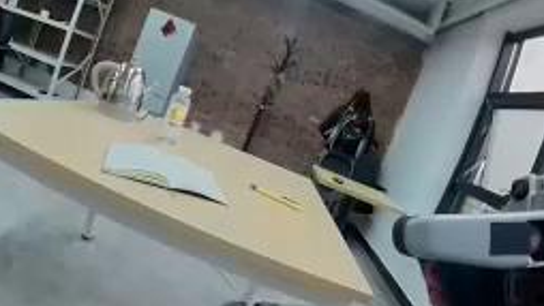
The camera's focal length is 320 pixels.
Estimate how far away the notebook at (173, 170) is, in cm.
77.7
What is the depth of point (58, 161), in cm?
56.0
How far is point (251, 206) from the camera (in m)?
0.774
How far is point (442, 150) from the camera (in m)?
2.671
